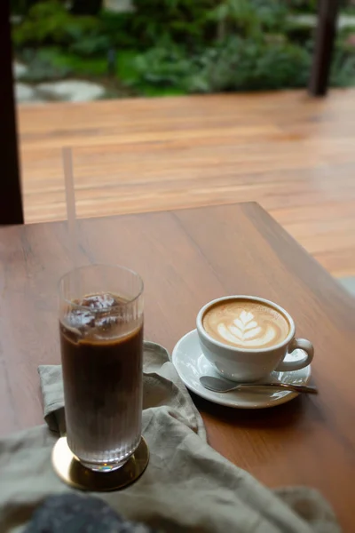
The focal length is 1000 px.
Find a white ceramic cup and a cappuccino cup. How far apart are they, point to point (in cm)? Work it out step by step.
White ceramic cup: pixel (253, 357), depth ≈ 93.1 cm
Cappuccino cup: pixel (250, 338), depth ≈ 95.9 cm
Offset across the image ≈ 1.5 cm
Depth offset = 95.9 − 93.1 = 2.8 cm
Straight-line distance = √(offset across the image² + depth offset²) = √(1.5² + 2.8²) = 3.2 cm
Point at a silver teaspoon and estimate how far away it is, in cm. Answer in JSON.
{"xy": [232, 385], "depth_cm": 95.6}
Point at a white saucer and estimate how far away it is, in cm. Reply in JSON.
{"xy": [236, 399], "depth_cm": 94.3}
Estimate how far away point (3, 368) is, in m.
0.979
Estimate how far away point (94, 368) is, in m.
0.830
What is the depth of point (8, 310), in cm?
106.2
